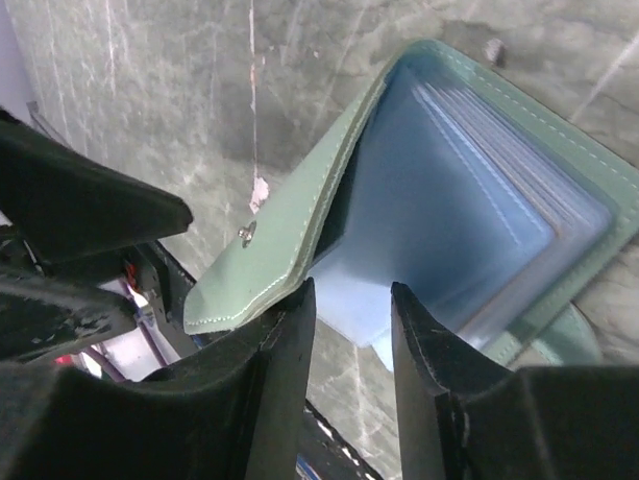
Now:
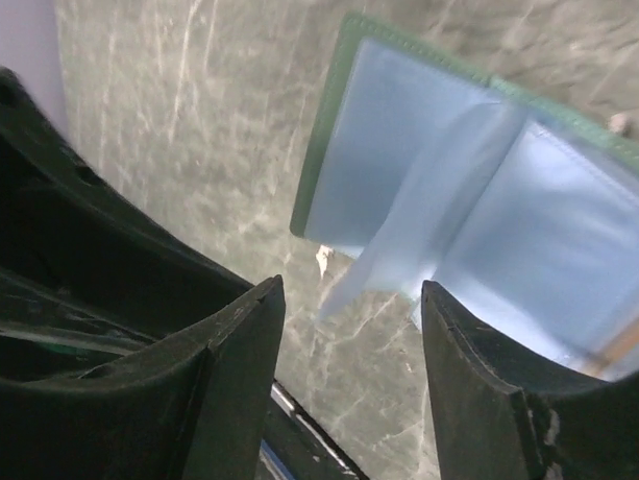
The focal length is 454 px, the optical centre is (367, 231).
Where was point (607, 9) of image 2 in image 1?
out of view
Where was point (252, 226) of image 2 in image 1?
[195, 177]
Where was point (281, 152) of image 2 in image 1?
[205, 99]
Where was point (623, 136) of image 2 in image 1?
[496, 65]
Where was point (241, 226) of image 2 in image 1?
[186, 178]
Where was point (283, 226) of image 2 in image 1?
[218, 176]
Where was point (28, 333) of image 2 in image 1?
moved
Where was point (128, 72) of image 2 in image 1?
[65, 19]
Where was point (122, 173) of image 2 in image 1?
[83, 128]
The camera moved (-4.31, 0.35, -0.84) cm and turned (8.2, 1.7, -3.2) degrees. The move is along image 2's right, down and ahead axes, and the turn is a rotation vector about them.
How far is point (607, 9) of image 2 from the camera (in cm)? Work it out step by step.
Match in image 1: out of view, so can't triangulate
Depth ≈ 13.2 cm
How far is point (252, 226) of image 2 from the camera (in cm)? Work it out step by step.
Match in image 1: (195, 177)
Lens distortion: small
With the camera's turn undone = (195, 177) rotated by (-8.2, -1.7, 3.2) degrees = (182, 232)
Disparity in x = 182 − 252 = -70 px
Pixels from centre = 182 − 367 = -185 px
Depth = (focal length × move right − pixels from centre × move ahead) / disparity = (454 × (-4.31) − (-185) × (-0.84)) / (-70) = (-1956.74 − 155.4) / (-70) = -2112.14 / (-70) = 30.2 cm
